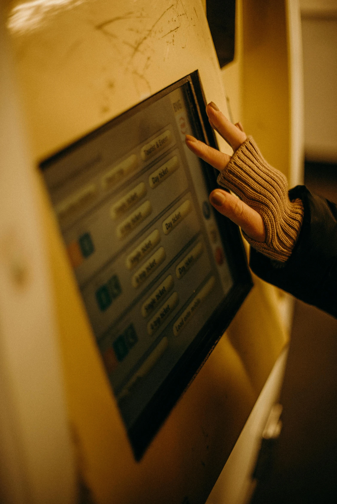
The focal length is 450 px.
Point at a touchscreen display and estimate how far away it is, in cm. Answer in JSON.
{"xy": [140, 243], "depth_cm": 35.2}
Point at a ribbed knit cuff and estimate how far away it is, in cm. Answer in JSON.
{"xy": [265, 200], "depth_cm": 41.8}
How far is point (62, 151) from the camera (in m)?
0.288
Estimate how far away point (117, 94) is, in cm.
31.8
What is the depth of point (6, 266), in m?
0.239
